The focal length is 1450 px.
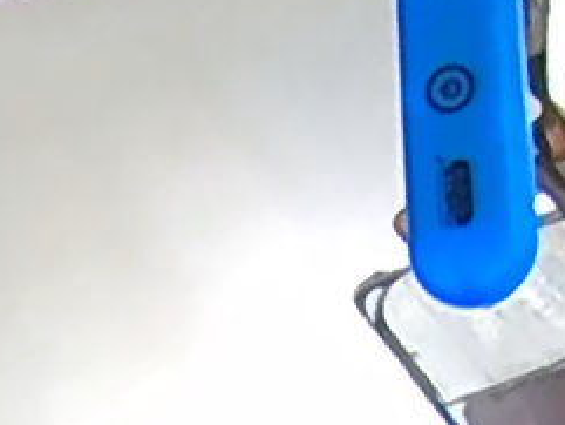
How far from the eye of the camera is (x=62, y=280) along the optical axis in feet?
1.64

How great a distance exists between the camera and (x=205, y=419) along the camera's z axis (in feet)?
1.47

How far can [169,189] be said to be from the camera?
53.3 cm

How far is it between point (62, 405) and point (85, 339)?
0.097ft

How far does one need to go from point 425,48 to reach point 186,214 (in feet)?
0.73

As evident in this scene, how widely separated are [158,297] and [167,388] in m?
0.04

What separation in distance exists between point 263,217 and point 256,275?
0.03 metres

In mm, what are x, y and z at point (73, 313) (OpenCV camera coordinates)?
(-69, 34, 487)

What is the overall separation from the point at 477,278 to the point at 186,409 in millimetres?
182

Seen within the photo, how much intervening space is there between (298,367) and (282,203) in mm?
77

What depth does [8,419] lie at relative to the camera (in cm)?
45.3

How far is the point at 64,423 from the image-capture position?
45.1 cm

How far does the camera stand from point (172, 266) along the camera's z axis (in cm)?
50.4

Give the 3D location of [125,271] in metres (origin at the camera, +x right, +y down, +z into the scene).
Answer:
(-0.054, 0.020, 0.503)

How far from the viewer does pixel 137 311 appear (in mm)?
489

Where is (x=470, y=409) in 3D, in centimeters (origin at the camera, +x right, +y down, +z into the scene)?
(5.9, 6.2, 45.2)

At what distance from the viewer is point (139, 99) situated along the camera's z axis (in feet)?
1.89

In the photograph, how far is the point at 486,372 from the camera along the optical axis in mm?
464
